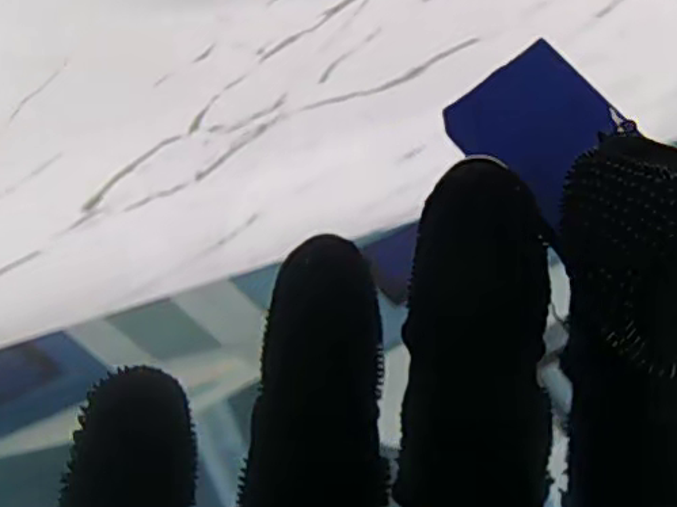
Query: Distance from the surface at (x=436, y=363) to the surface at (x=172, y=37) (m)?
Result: Roughly 0.086 m
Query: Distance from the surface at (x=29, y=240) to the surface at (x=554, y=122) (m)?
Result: Roughly 0.172 m
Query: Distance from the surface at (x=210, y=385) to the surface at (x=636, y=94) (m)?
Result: Roughly 0.368 m
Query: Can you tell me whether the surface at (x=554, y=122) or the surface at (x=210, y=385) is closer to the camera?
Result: The surface at (x=554, y=122)
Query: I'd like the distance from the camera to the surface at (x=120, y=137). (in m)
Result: Roughly 0.185 m
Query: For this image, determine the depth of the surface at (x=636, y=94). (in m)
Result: Roughly 0.282 m
